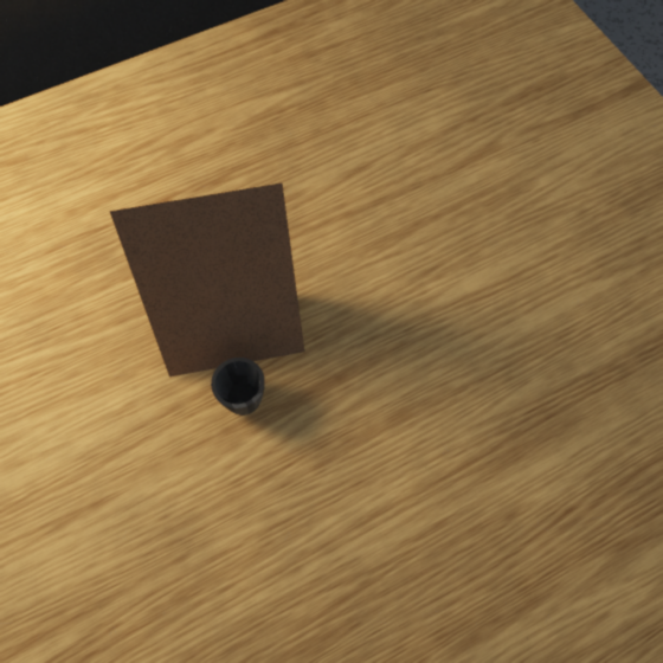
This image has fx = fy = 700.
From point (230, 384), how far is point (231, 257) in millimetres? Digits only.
128
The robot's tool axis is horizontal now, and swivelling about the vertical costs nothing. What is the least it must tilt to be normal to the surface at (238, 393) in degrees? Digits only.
90
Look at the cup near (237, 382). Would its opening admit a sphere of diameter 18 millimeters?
yes
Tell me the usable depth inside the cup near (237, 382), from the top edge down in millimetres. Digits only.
38
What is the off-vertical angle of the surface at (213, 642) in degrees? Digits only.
90
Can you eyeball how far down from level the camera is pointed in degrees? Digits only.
66
